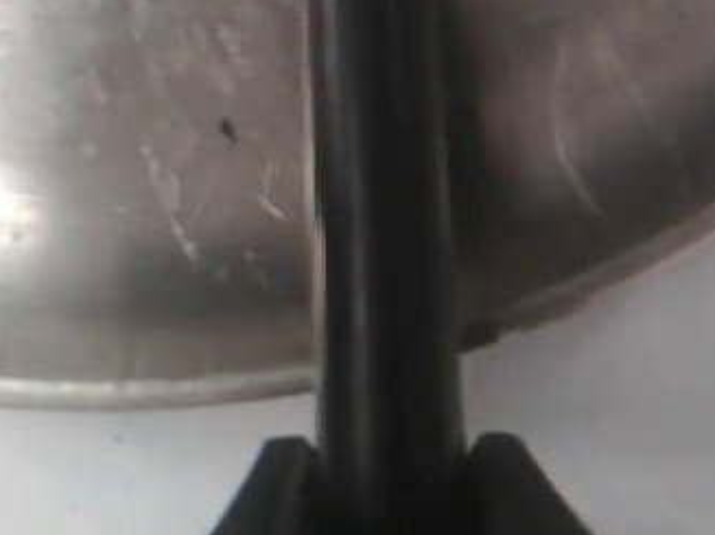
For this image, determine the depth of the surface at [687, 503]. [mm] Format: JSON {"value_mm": 140}
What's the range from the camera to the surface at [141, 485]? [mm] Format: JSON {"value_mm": 148}
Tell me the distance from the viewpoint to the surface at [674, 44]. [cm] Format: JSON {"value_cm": 13.0}
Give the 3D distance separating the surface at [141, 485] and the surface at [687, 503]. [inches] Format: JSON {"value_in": 2.9}
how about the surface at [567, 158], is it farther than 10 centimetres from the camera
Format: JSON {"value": true}
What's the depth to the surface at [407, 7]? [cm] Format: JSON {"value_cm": 11.5}
